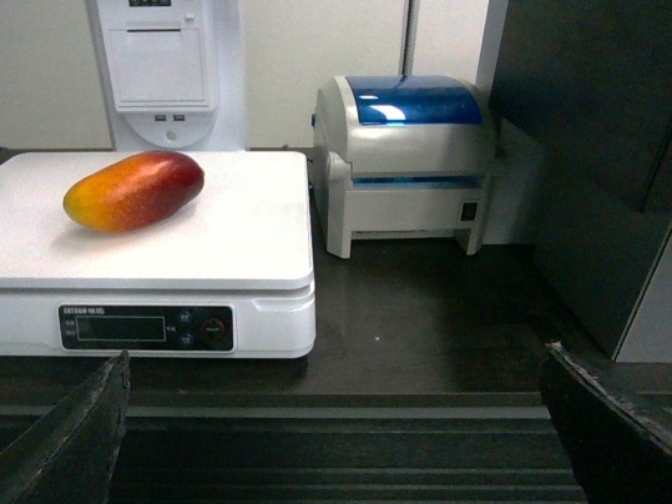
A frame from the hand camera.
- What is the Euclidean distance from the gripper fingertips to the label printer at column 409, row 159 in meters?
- Around 0.434m
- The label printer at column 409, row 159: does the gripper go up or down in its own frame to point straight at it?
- Down
